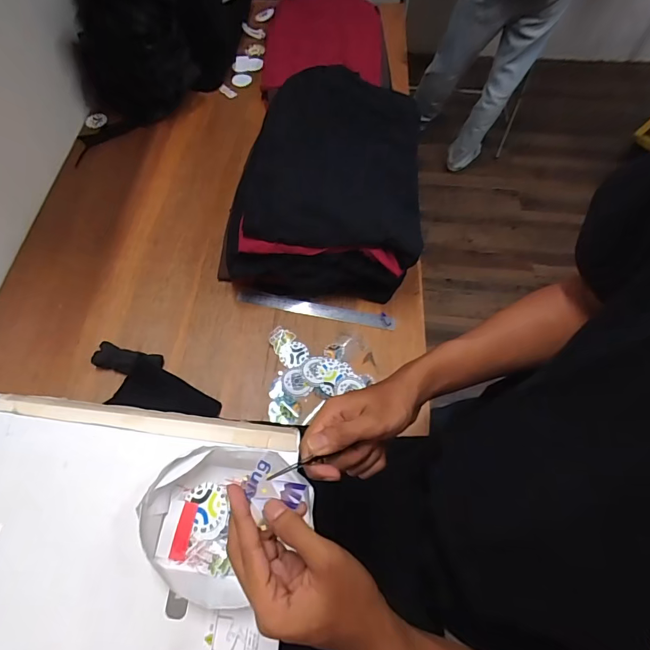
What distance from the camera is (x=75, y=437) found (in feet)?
1.718

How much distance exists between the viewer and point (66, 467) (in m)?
0.511

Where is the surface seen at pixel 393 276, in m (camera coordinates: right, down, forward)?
(0.122, -0.090, 0.746)

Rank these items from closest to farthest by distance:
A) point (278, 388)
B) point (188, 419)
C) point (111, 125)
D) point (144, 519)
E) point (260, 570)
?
point (260, 570) < point (144, 519) < point (188, 419) < point (278, 388) < point (111, 125)

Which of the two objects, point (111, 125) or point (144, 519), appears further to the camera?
point (111, 125)

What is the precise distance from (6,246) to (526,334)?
100.3 cm

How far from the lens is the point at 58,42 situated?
3.005ft

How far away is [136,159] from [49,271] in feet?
1.129

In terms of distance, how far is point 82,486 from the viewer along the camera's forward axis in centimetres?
50.4

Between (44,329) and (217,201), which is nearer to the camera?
(44,329)

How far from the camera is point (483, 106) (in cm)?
188.2

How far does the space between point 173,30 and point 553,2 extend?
1.428m

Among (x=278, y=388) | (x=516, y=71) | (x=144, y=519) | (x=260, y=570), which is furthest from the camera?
(x=516, y=71)

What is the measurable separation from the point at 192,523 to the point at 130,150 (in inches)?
35.23

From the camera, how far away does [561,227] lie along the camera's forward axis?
203.6cm

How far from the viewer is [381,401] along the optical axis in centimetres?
38.5

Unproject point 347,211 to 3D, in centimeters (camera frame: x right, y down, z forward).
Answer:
(4.1, -22.5, 79.8)

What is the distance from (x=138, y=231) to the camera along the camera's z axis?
903 millimetres

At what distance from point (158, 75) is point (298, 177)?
19.11 inches

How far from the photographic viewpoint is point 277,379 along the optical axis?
2.490 ft

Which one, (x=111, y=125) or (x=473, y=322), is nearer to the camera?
(x=111, y=125)

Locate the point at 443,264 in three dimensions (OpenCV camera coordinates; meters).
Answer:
(0.526, -0.278, 1.875)

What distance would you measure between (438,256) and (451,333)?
391 millimetres
